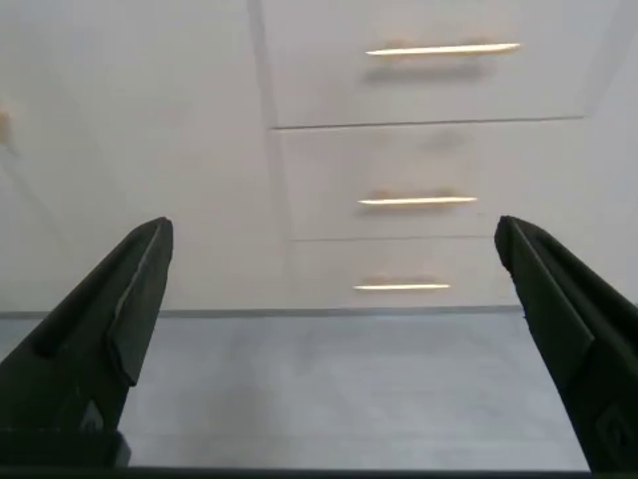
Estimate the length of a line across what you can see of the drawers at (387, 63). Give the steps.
Physical span ≈ 41.2 cm
Edge pixels: (269, 63), (606, 63)
Apparent span = 606 − 269 = 337 px
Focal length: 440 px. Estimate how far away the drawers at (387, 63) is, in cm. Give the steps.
Distance = focal length × physical span / apparent span = 440 × 41.2 / 337 = 53.8 cm
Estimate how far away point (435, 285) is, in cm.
86.6
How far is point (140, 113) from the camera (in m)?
0.564
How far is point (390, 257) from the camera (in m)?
0.803
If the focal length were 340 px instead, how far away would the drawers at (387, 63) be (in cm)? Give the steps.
Distance = focal length × physical span / apparent span = 340 × 41.2 / 337 = 41.6 cm
